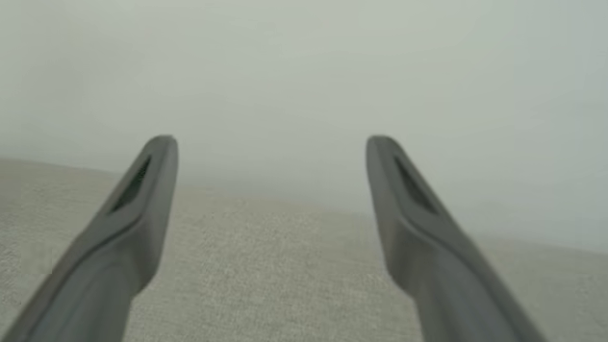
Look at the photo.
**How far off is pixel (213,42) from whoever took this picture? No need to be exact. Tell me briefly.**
Roughly 550 millimetres.

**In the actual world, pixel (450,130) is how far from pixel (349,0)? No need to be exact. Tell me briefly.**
186 millimetres

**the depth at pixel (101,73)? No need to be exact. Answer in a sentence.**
Its depth is about 597 millimetres.

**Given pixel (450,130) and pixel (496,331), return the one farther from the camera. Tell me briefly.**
Probably pixel (450,130).

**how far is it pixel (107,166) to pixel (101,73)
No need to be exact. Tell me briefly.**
approx 138 millimetres

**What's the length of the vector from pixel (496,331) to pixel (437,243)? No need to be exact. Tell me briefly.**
About 17 millimetres, straight-line.

